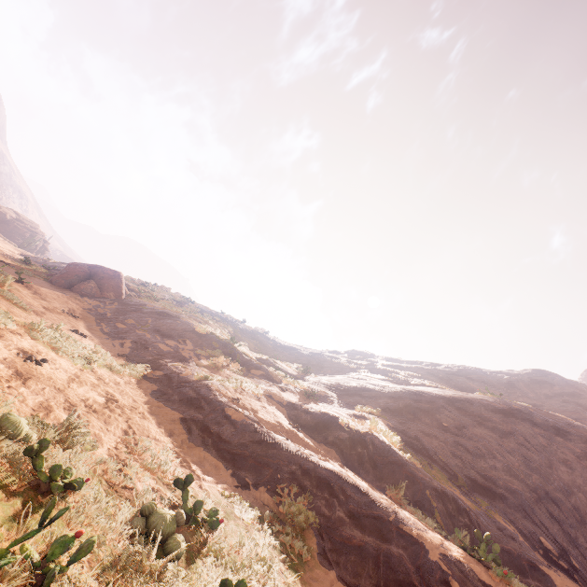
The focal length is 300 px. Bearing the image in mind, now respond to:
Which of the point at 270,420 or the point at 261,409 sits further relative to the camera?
the point at 261,409

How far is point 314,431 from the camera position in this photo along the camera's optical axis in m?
9.99

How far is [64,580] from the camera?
2220 millimetres

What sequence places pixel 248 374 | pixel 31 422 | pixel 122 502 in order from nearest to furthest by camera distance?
pixel 122 502
pixel 31 422
pixel 248 374

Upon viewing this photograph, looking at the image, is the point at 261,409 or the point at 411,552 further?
the point at 261,409

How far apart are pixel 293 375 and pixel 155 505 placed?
1474 cm

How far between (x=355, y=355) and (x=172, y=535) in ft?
115

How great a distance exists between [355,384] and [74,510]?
51.6 ft

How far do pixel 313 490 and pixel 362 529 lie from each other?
3.69ft

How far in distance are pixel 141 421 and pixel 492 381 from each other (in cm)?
3086

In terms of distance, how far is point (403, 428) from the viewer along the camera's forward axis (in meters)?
11.8

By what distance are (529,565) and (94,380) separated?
11090mm

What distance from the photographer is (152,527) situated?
3267mm

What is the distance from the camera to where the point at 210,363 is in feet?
43.5

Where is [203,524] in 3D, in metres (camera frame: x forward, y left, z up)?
(4.08, 1.22, -3.15)

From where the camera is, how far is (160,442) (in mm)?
6013

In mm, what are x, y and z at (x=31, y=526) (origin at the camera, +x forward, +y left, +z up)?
(2344, 2041, -1822)

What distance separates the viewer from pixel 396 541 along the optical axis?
531cm

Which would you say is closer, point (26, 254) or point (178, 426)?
point (178, 426)

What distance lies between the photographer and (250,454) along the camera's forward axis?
22.4 ft

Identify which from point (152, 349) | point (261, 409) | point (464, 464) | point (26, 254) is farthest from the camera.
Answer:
point (26, 254)

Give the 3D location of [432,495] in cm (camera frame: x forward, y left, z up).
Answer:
(805, -374, -545)

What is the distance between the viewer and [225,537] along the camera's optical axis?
4.02m
